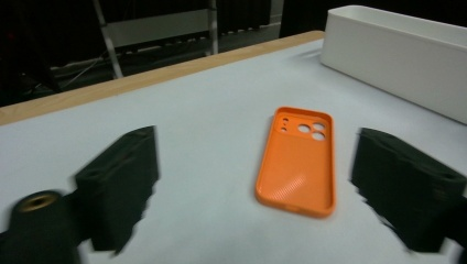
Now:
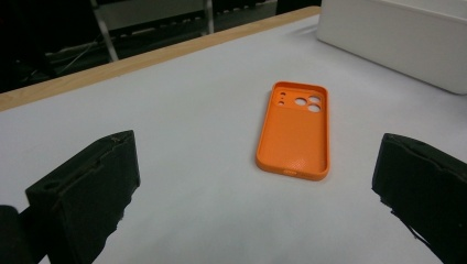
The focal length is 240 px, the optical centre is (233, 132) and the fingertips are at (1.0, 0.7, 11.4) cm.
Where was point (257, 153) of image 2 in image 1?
[256, 185]
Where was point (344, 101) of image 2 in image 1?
[349, 129]
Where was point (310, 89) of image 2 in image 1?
[313, 116]
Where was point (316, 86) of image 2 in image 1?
[320, 112]
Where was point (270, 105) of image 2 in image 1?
[272, 131]
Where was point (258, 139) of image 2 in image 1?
[258, 168]
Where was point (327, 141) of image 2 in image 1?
[332, 173]
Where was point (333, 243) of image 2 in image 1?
out of view
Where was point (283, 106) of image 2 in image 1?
[286, 132]
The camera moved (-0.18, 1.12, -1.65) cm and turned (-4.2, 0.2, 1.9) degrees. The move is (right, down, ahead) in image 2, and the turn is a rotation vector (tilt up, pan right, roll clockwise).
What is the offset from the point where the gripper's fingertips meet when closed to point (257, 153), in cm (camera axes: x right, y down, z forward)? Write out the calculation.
Match in image 1: (256, 185)
Lens distortion: small
Corrected for the turn = (256, 185) rotated by (4.2, -0.2, -1.9) degrees = (256, 166)
Parallax in y = 166 - 153 = 13 px
Pixels from centre = 166 - 132 = 34 px
Depth = (focal length × move down - pixels from centre × move ahead) / parallax = (240 × 1.12 - 34 × (-1.65)) / 13 = (268.8 - (-56.1)) / 13 = 324.9 / 13 = 25.0 cm
Right of the camera = (x - centre x) × depth / focal length = (257 - 233) × 25.0 / 240 = 2.5 cm
Down from the camera = (y - centre y) × depth / focal length = (153 - 132) × 25.0 / 240 = 2.2 cm
Offset = (right, down, depth) - fingertips = (2.5, 2.2, 25.0) - (1.0, 0.7, 11.4) = (1.5, 1.5, 13.6) cm
Between the fingers? no
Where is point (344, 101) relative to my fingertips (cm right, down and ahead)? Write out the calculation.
Match in image 1: (349, 129)
Lens distortion: small
Corrected for the turn = (349, 129) rotated by (4.2, -0.2, -1.9) degrees = (348, 108)
Parallax in y = 108 - 101 = 7 px, too small to triangulate
Estimated depth ≈ 32.9 cm
Right of the camera = (x - centre x) × depth / focal length = (344 - 233) × 32.9 / 240 = 15.2 cm
Down from the camera = (y - centre y) × depth / focal length = (101 - 132) × 32.9 / 240 = -4.2 cm
Offset = (right, down, depth) - fingertips = (15.2, -4.2, 32.9) - (1.0, 0.7, 11.4) = (14.2, -4.9, 21.5) cm
Between the fingers? no
